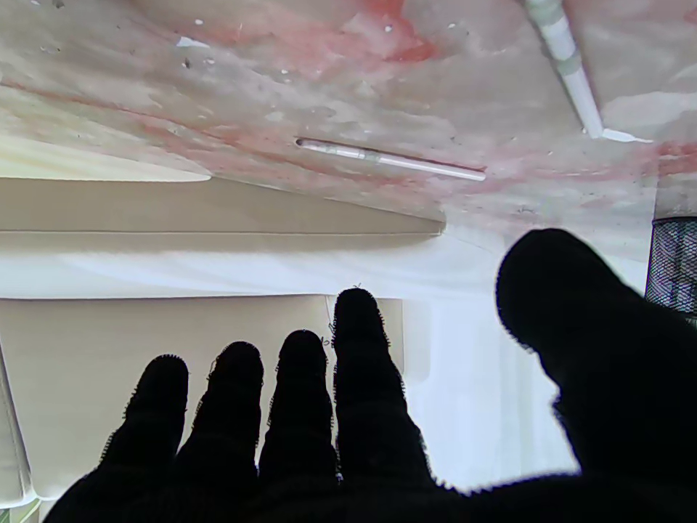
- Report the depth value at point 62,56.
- Point 62,56 sits about 206 mm away.
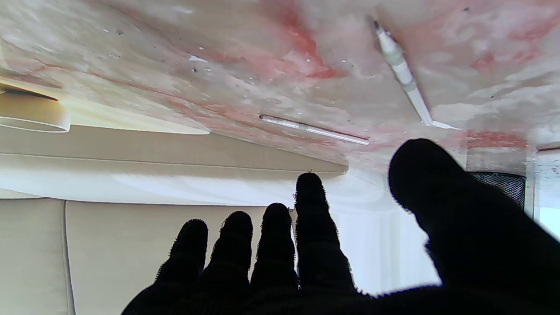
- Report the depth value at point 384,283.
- Point 384,283 sits about 649 mm away.
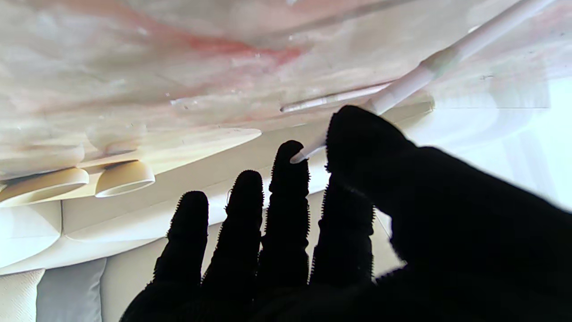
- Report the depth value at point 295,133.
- Point 295,133 sits about 523 mm away.
